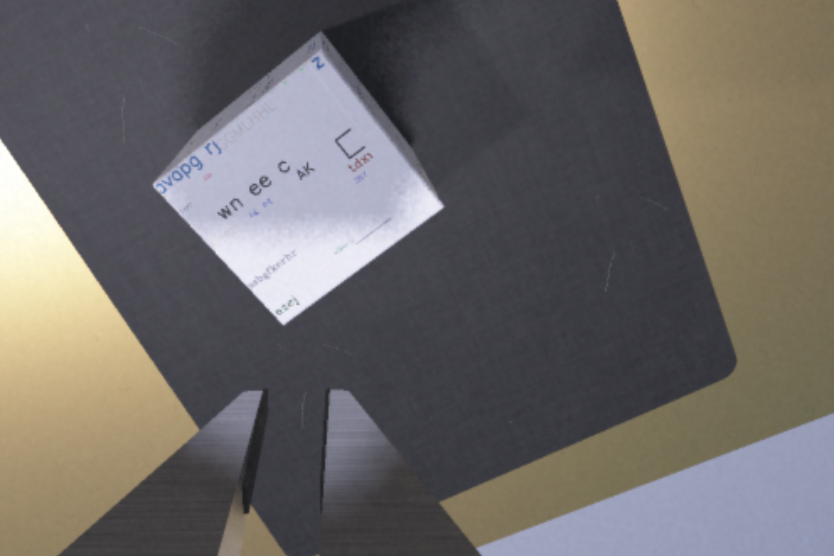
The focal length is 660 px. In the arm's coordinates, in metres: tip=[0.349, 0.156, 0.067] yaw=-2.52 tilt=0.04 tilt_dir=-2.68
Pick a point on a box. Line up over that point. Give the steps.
Box: at (300, 181)
Where the gripper would land: (307, 205)
Gap right in the picture ~ -0.002 m
Gap up in the picture ~ 0.009 m
Picture right, in the arm's axes = (cos(yaw), sin(yaw)) = (cos(-2.52), sin(-2.52)) = (-0.813, -0.582)
Picture up, in the arm's axes = (-sin(yaw), cos(yaw)) = (0.582, -0.813)
Move = gap right * picture right + gap up * picture up = -0.002 * (-0.813, -0.582) + 0.009 * (0.582, -0.813) = (0.007, -0.006) m
Goal = tip + move = (0.349, 0.156) + (0.007, -0.006) = (0.356, 0.150) m
Length of the move = sqrt(0.007**2 + (-0.006)**2) = 0.009 m
Lined up before the move (within 0.02 m)? 0.009 < 0.02, so yes
